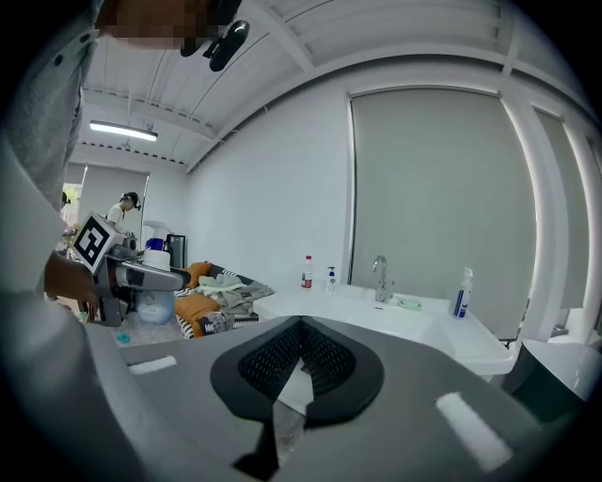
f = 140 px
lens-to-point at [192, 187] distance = 2.77 m
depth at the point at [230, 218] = 1.63 m
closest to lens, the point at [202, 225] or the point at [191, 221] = the point at [202, 225]
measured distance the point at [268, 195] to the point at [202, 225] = 1.70 m
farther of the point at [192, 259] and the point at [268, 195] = the point at [192, 259]
